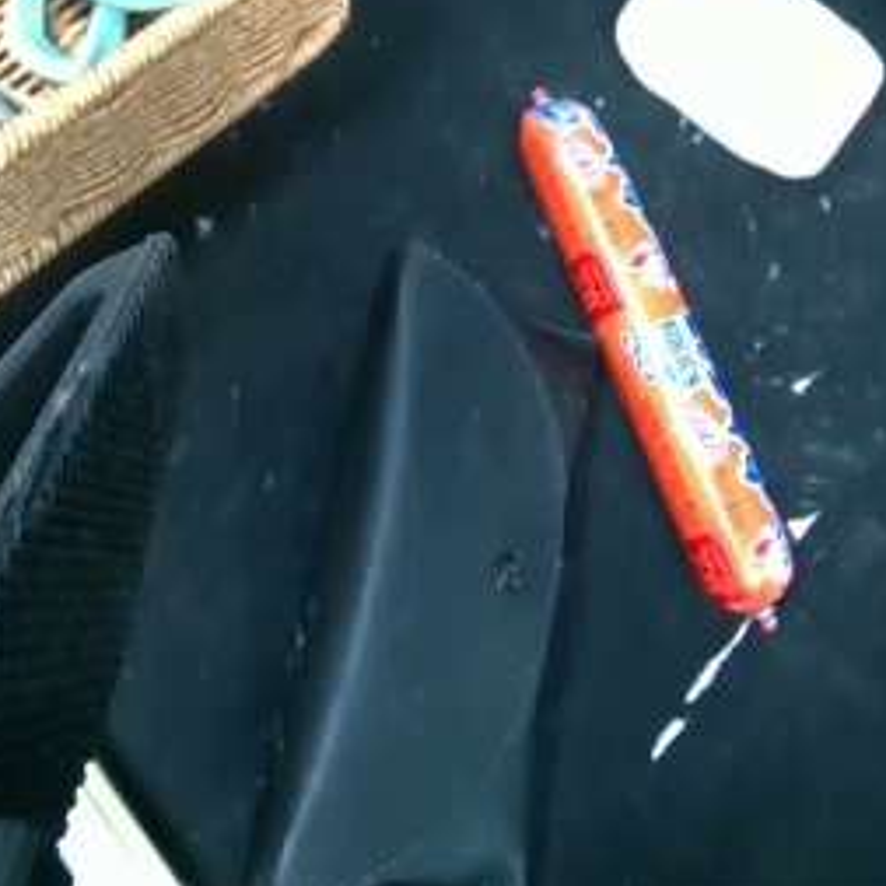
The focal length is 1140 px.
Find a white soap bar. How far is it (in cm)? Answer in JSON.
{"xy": [751, 57], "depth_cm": 39.4}
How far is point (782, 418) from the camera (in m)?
0.353
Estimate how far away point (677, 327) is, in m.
0.331
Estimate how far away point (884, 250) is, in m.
0.383
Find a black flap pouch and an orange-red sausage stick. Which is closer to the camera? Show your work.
Black flap pouch: at (432, 583), depth ≈ 28.0 cm
Orange-red sausage stick: at (649, 355), depth ≈ 32.7 cm
Compare the depths: 28.0 < 32.7
Closer to the camera: black flap pouch
